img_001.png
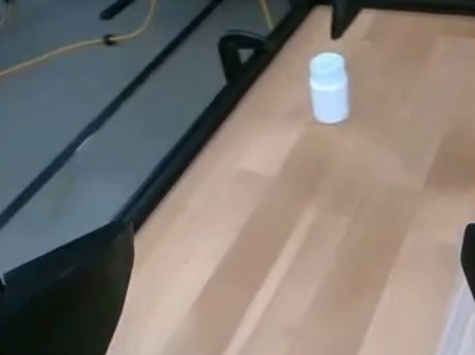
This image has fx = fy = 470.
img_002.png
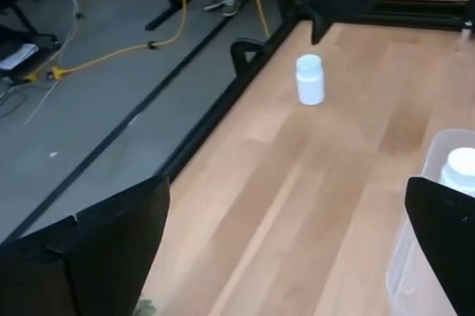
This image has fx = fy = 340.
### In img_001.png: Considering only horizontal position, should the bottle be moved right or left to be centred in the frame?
left

